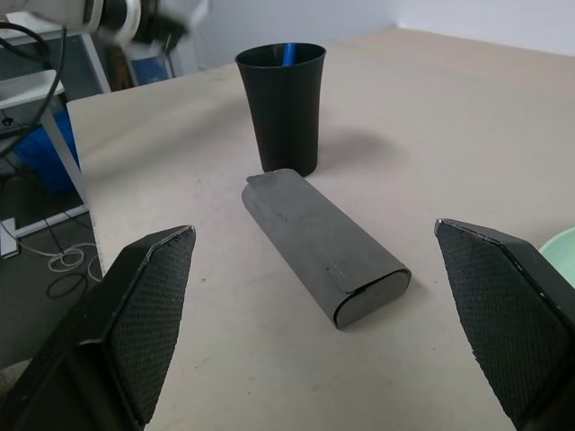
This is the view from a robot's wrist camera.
1. how far away is point x=171, y=287 from point x=499, y=289
1) 7 cm 2) 4 cm 3) 11 cm 4) 3 cm
1
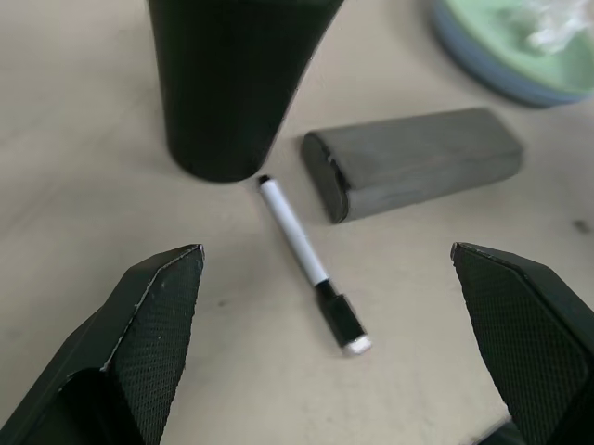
2. how far away is point x=563, y=314 from point x=313, y=338
1) 21 cm 2) 14 cm 3) 9 cm
2
